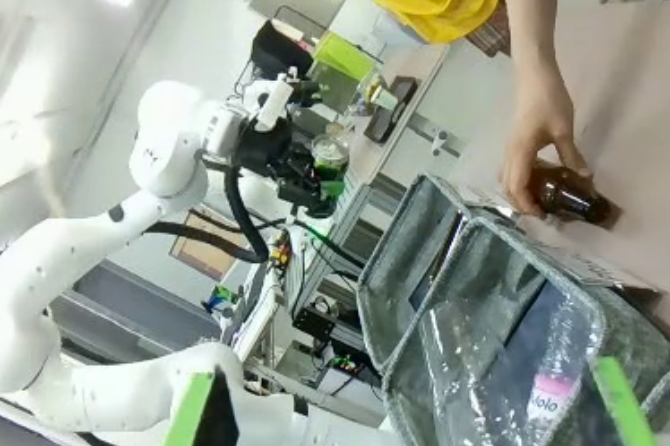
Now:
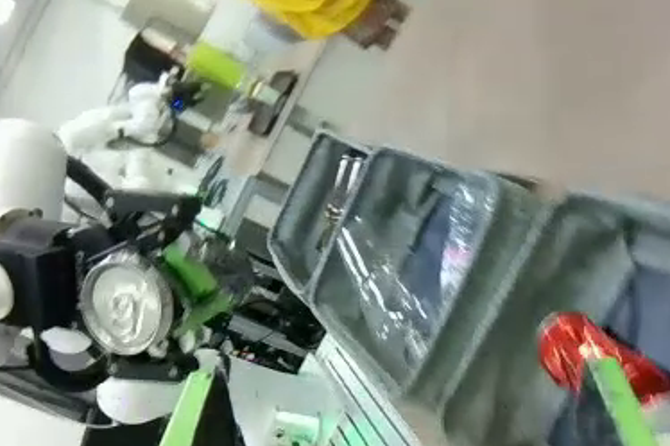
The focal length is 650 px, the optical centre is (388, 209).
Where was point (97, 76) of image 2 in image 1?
[226, 61]
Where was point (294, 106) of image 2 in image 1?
[413, 114]
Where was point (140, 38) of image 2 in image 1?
[269, 26]
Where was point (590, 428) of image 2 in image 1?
on the gripper
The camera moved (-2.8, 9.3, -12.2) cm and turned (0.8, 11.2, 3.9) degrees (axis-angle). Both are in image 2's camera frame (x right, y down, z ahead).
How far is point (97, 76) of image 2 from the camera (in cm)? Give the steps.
In image 1: (226, 61)
Lens distortion: too large to triangulate
Depth ≈ 518.8 cm
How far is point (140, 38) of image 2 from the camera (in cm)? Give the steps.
In image 1: (269, 26)
Lens distortion: too large to triangulate
Depth ≈ 527.4 cm
